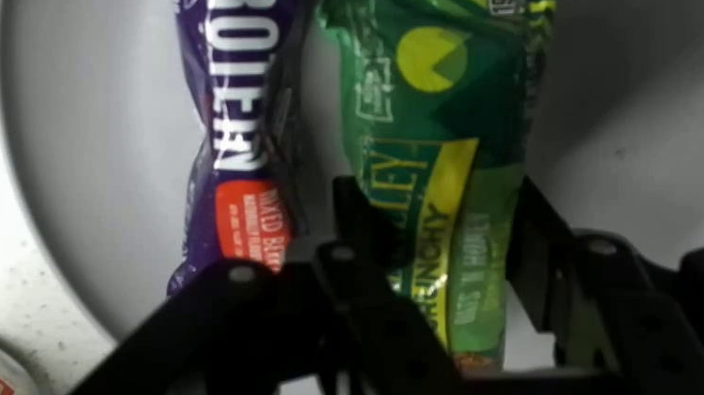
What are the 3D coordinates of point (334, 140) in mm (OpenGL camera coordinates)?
(-5, 17, -201)

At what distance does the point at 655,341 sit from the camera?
0.095 m

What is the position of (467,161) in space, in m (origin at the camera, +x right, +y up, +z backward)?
(0.024, 0.008, -0.143)

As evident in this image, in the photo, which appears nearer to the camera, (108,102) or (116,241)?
(108,102)

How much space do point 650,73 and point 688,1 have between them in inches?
0.83

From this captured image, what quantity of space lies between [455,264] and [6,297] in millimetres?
163

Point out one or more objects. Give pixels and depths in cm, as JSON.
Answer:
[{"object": "purple protein bar", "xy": [240, 31], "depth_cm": 15.5}]

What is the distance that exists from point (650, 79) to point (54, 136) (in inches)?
6.60

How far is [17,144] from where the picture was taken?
185mm

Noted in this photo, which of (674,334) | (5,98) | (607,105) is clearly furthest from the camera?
(607,105)

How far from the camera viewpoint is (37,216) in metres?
0.195

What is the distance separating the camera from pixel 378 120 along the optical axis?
14.0 cm

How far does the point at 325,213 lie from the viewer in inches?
8.38

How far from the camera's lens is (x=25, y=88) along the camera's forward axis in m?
0.179

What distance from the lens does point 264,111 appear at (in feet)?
0.529

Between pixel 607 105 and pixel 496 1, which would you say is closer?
pixel 496 1

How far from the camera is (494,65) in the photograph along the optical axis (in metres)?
0.134
